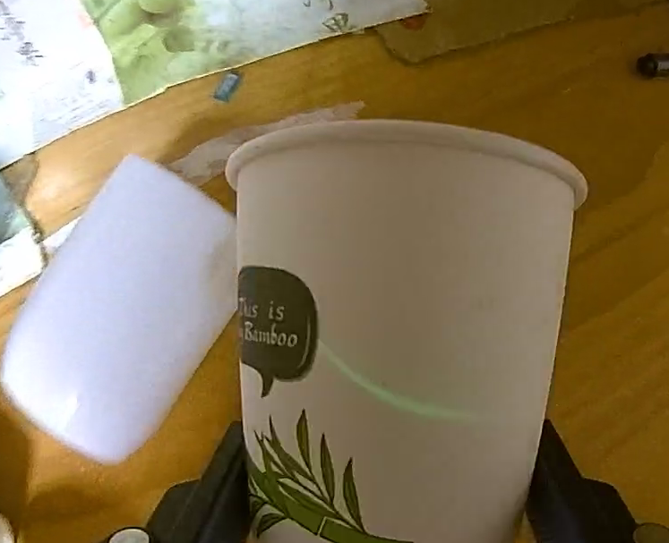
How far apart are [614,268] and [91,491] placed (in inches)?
9.14

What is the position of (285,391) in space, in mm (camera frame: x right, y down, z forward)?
(-8, 18, 84)

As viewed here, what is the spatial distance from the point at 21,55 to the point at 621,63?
0.303m

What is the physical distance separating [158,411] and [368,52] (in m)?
0.184

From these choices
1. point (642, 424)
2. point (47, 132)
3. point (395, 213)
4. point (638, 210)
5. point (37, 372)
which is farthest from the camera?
point (47, 132)

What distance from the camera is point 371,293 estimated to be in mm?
77

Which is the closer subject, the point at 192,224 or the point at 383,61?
the point at 192,224

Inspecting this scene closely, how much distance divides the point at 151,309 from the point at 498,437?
0.119 meters

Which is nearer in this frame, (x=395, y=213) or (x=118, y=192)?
(x=395, y=213)

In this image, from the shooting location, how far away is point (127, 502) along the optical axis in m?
0.188

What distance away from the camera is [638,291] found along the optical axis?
0.206 m

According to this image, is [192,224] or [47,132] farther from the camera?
[47,132]

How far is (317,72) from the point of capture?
0.245 m

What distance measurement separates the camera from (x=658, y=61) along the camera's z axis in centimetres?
23.1

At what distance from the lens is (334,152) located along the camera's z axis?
78mm

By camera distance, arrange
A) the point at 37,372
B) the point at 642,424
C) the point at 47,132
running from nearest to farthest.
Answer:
the point at 37,372 → the point at 642,424 → the point at 47,132

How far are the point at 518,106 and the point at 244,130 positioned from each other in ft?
0.410

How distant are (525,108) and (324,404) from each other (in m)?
0.203

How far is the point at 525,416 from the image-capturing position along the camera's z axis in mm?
84

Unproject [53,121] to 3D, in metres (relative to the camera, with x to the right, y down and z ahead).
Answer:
(-0.143, -0.076, 0.245)

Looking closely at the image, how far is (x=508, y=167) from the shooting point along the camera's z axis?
0.077 metres

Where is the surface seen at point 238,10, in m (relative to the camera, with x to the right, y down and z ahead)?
(-0.051, -0.133, 0.256)

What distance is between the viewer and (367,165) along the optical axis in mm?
76
